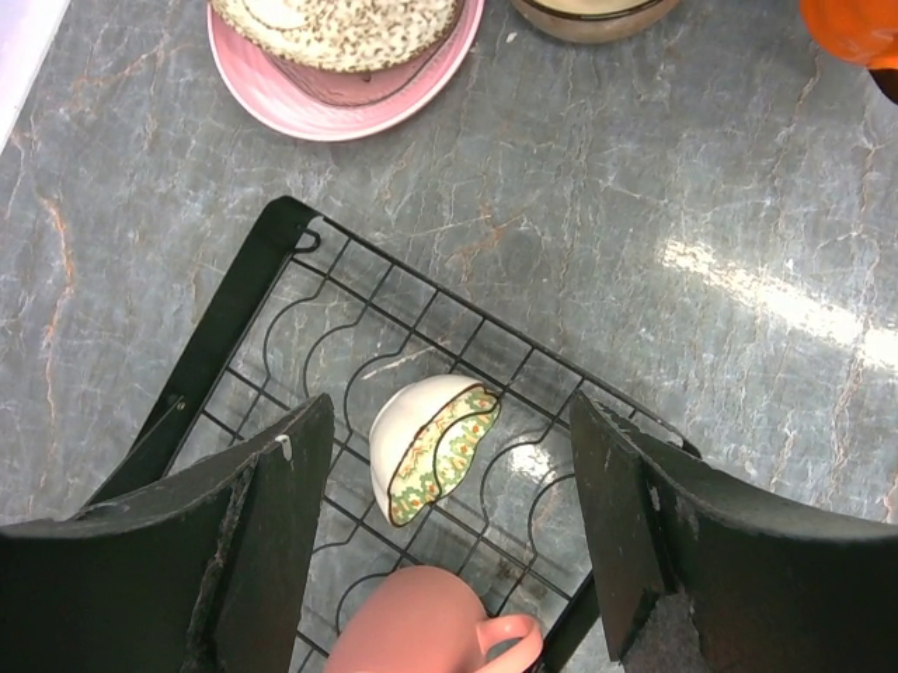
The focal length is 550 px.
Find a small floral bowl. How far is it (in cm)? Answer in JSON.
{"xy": [431, 468], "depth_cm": 36.5}
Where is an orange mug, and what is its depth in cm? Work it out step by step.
Location: (423, 620)
Opposite edges: (350, 619), (536, 619)
Size in pixels = 536 − 350 = 186 px
Real size ≈ 10.4 cm
Depth = focal length × real size ÷ size in pixels = 550 × 10.4 ÷ 186 = 30.8 cm
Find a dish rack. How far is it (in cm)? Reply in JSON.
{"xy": [326, 314], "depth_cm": 39.3}
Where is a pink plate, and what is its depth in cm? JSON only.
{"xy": [254, 80], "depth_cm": 38.2}
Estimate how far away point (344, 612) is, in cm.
38.2
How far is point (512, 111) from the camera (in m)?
0.371
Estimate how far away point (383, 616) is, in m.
0.291
